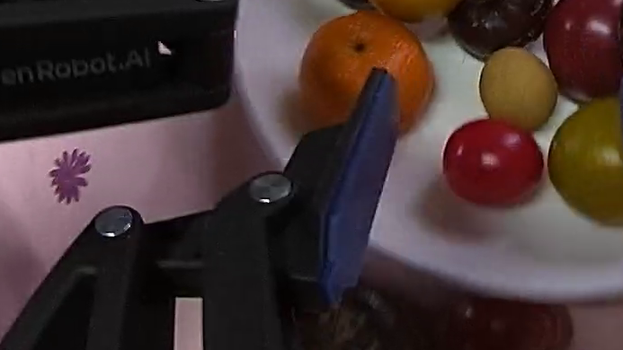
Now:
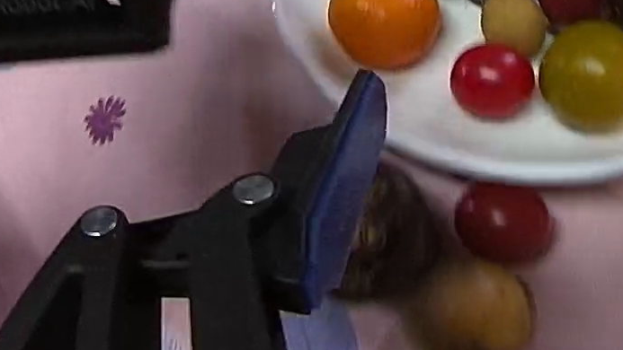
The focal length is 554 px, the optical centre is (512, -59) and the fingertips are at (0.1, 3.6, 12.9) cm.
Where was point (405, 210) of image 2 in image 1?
[388, 340]
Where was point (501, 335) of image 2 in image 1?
out of view
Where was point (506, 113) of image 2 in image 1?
[508, 202]
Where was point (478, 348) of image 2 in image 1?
out of view
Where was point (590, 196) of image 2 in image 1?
[601, 310]
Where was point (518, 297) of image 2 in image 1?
out of view
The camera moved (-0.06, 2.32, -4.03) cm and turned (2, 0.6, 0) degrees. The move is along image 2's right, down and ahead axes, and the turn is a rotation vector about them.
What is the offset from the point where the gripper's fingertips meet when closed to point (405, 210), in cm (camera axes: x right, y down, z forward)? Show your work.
In image 1: (388, 340)
Lens distortion: too large to triangulate
Depth by eye ≈ 14.3 cm
Right of the camera ≈ -3.1 cm
Down from the camera ≈ 7.7 cm
Offset = (right, down, depth) − fingertips = (-3.1, 7.7, 14.3) − (0.1, 3.6, 12.9) = (-3.2, 4.1, 1.4) cm
Is that point where the fingertips would close? no
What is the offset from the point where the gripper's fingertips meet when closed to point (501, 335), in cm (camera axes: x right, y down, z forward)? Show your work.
In image 1: out of view, so can't triangulate
Depth by eye ≈ 13.5 cm
Right of the camera ≈ -0.3 cm
Down from the camera ≈ 11.8 cm
Offset = (right, down, depth) − fingertips = (-0.3, 11.8, 13.5) − (0.1, 3.6, 12.9) = (-0.4, 8.2, 0.6) cm
Is that point where the fingertips would close? no
